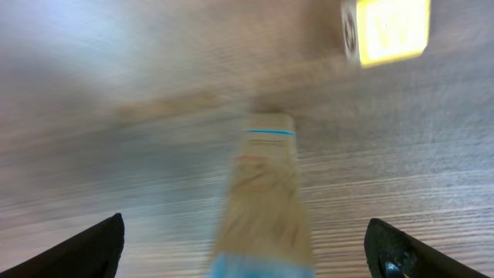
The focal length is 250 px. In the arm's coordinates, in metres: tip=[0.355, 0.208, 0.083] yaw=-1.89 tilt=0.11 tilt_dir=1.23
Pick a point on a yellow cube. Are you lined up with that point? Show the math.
Yellow cube: at (386, 28)
Where the gripper would land: (259, 134)
Offset right in the image ≈ 0.058 m
Offset up in the image ≈ 0.070 m
Image right, in the arm's axes = (cos(yaw), sin(yaw)) = (cos(-1.89), sin(-1.89)) = (-0.314, -0.949)
Image up, in the arm's axes = (-sin(yaw), cos(yaw)) = (0.949, -0.314)
Move = offset right × image right + offset up × image up = 0.058 × (-0.314, -0.949) + 0.070 × (0.949, -0.314) = (0.048, -0.077) m
New position = tip + move = (0.355, 0.208) + (0.048, -0.077) = (0.403, 0.131) m
Length of the move = √(0.048² + (-0.077)²) = 0.091 m
Lined up (within 0.02 m)? 0.091 ≥ 0.02, so no
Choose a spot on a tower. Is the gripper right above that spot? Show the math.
Tower: at (262, 185)
Where the gripper would land: (259, 134)
Offset right in the image ≈ 0.006 m
Offset up in the image ≈ 0.015 m (measured parallel to the ground, though from here the point appears below the landing spot)
Image right, in the arm's axes = (cos(yaw), sin(yaw)) = (cos(-1.89), sin(-1.89)) = (-0.314, -0.949)
Image up, in the arm's axes = (-sin(yaw), cos(yaw)) = (0.949, -0.314)
Move = offset right × image right + offset up × image up = 0.006 × (-0.314, -0.949) + 0.015 × (0.949, -0.314) = (0.012, -0.010) m
New position = tip + move = (0.355, 0.208) + (0.012, -0.010) = (0.367, 0.198) m
Length of the move = √(0.012² + (-0.010)²) = 0.016 m
Lined up (within 0.02 m)? 0.016 < 0.02, so yes
